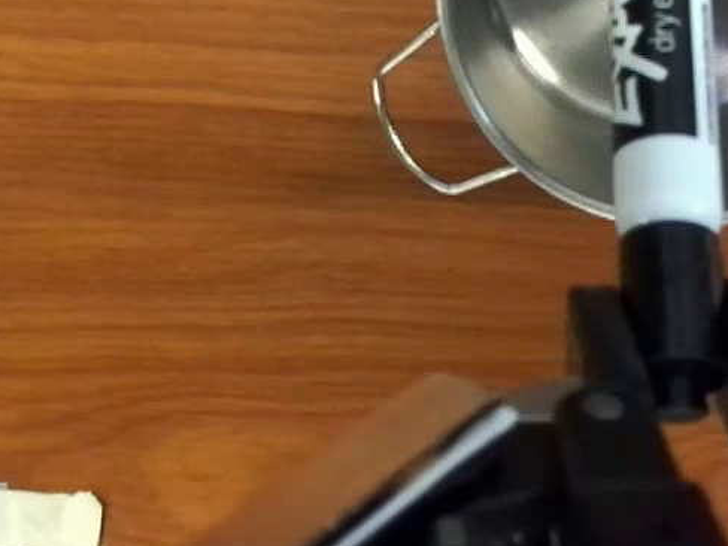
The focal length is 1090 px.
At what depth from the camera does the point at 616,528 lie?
100 mm

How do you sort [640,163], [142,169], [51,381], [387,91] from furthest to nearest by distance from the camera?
1. [51,381]
2. [142,169]
3. [387,91]
4. [640,163]

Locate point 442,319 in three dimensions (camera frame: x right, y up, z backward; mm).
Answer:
(23, -13, -312)

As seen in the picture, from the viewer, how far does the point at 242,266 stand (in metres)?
0.316

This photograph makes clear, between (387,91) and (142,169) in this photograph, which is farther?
(142,169)

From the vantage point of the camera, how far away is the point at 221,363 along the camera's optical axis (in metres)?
0.330

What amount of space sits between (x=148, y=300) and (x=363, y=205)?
0.071m

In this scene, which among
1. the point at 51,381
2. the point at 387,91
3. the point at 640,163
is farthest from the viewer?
the point at 51,381

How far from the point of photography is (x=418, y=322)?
0.313 m

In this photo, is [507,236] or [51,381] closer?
[507,236]

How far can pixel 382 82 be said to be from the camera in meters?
0.285

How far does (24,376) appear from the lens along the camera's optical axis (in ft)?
1.132

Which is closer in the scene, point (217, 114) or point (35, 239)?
point (217, 114)

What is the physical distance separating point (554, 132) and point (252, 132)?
91mm

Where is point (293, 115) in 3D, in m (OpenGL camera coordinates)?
(-0.018, 0.042, -0.295)

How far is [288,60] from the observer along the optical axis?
28.9 cm

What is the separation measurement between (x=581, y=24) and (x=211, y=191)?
0.368 ft

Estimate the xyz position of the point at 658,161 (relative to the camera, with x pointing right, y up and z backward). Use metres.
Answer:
(0.046, 0.018, -0.168)

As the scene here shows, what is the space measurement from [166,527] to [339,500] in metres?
0.260

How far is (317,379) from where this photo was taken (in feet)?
1.070

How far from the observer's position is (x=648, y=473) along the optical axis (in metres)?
0.112

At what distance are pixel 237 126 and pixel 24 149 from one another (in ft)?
0.202

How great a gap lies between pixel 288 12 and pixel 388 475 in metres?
0.193
